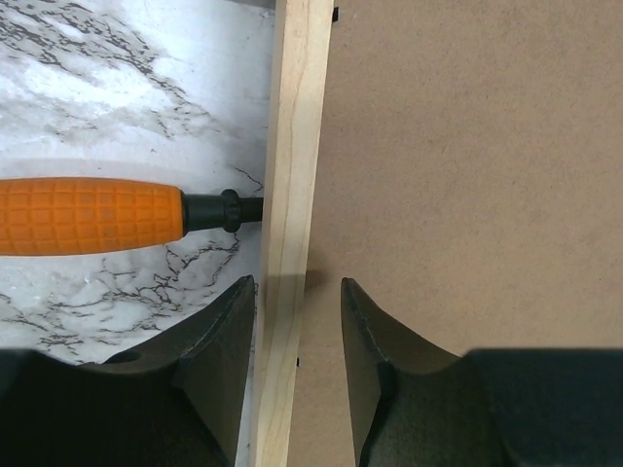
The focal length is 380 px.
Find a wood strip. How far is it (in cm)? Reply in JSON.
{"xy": [302, 19], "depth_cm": 11.9}
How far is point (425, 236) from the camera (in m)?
0.187
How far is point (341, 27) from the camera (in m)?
0.151
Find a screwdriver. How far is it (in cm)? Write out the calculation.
Location: (61, 216)
Opposite edges: (131, 180), (131, 248)
Size in the image = 248 - 180 = 68 px
Physical size ~ 2.4 cm
Distance = focal length * physical size / size in the image = 380 * 2.4 / 68 = 13.4 cm
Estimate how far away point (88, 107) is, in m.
0.138
